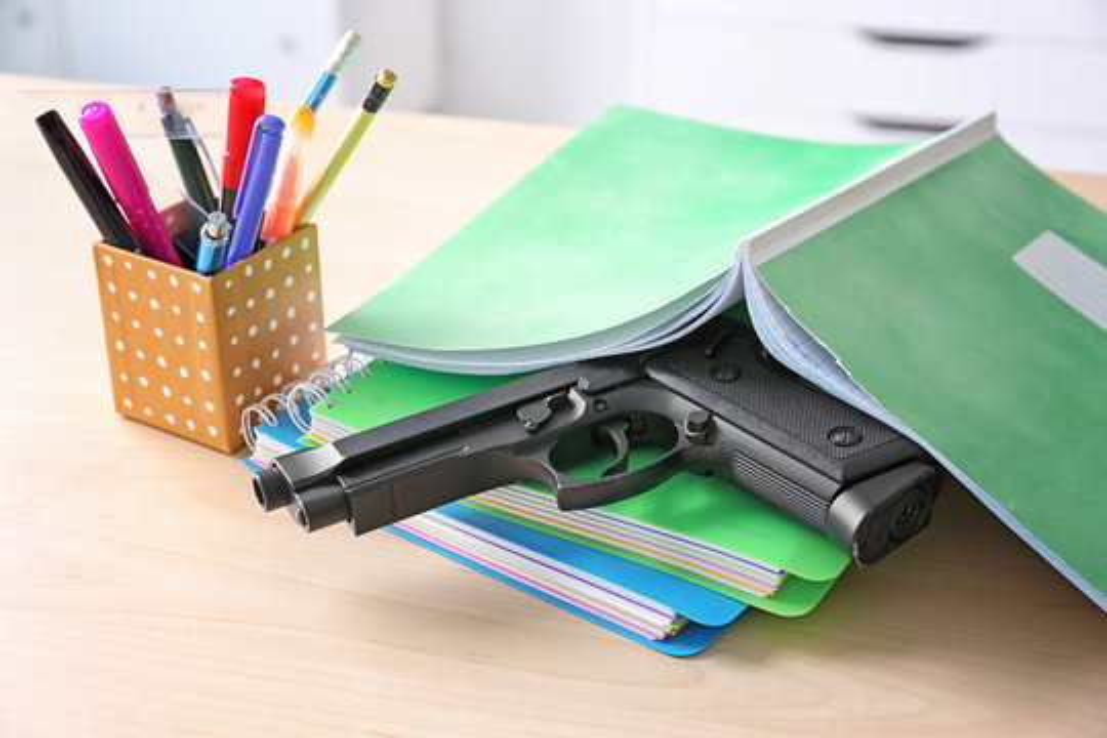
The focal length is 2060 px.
Find the true width of the pencil holder. Approximately 8.0 centimetres.
For my lab report, what is the width of the purple pen @ (126, 181)? Approximately 1.2 centimetres.
Looking at this photo, what's the depth of the purple pen @ (126, 181)? Approximately 71.7 centimetres.
